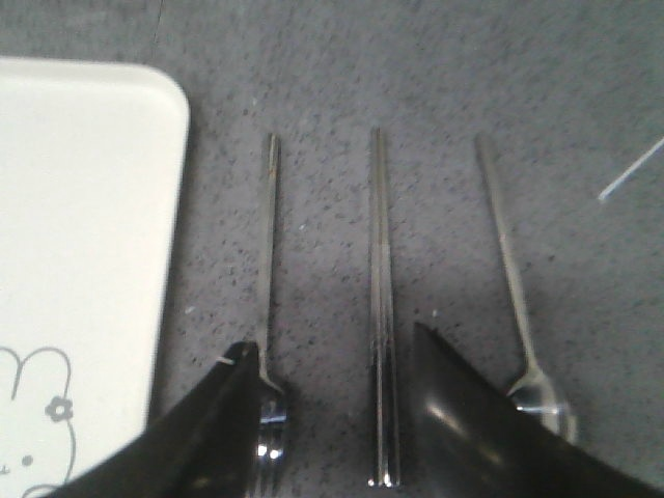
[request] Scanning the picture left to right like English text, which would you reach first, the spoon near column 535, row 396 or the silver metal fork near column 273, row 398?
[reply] the silver metal fork
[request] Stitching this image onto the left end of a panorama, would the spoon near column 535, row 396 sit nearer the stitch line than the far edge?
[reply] yes
